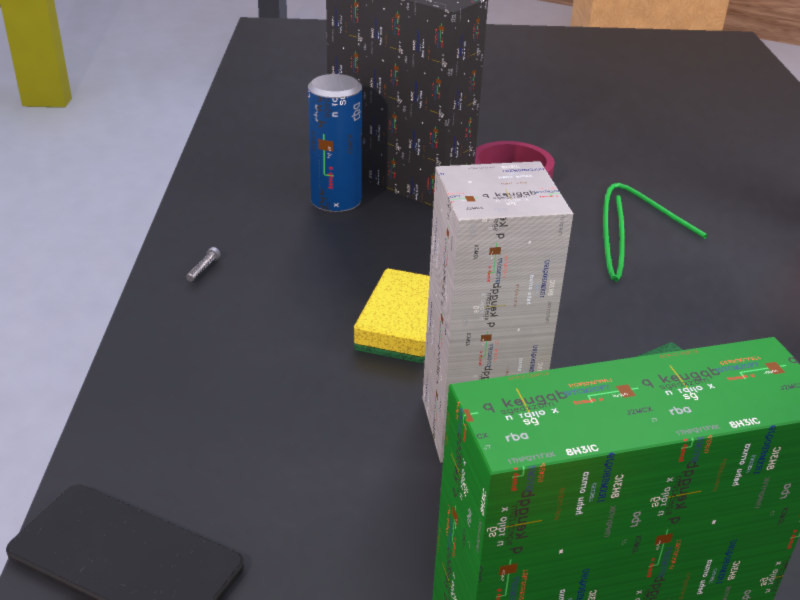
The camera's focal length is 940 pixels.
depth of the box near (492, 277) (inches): 23
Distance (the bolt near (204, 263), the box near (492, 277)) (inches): 15
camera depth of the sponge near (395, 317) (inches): 31
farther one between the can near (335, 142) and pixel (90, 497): can near (335, 142)
